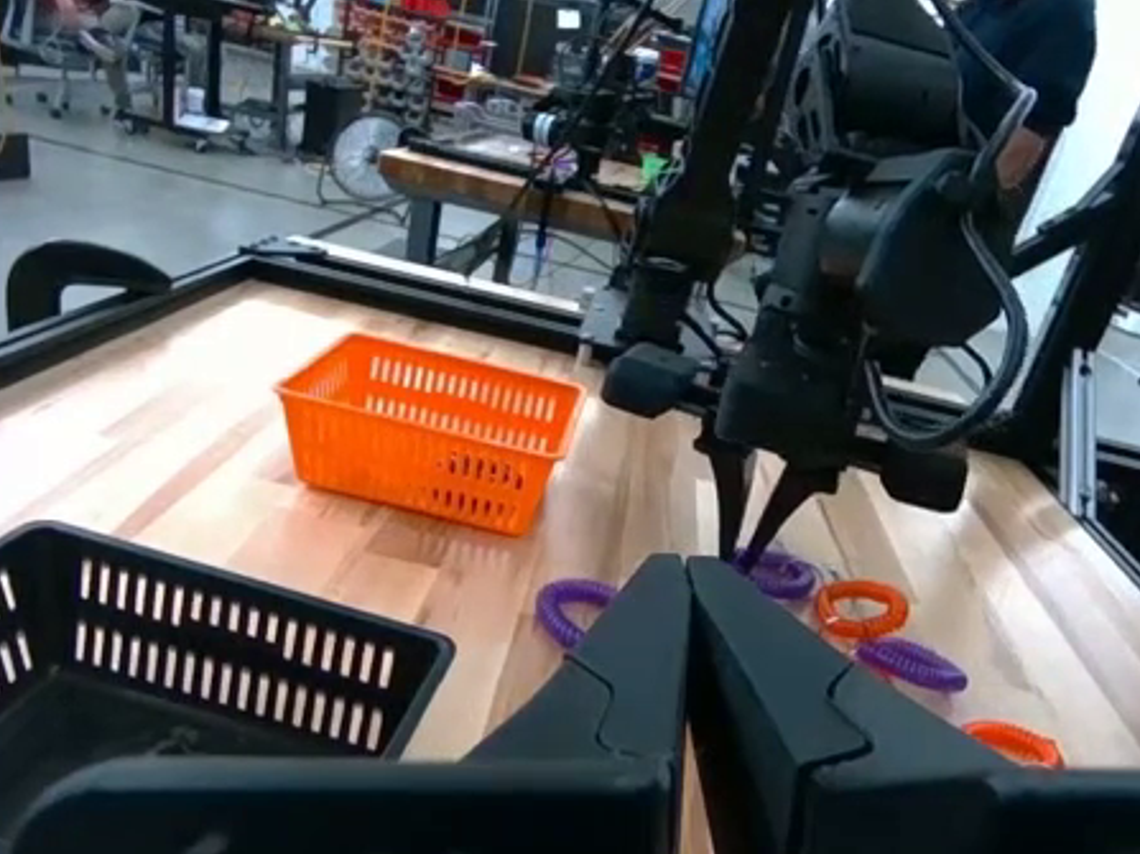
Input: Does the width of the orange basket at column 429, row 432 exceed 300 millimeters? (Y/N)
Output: N
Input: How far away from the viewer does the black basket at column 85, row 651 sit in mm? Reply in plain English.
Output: The distance from the camera to the black basket at column 85, row 651 is 293 millimeters.
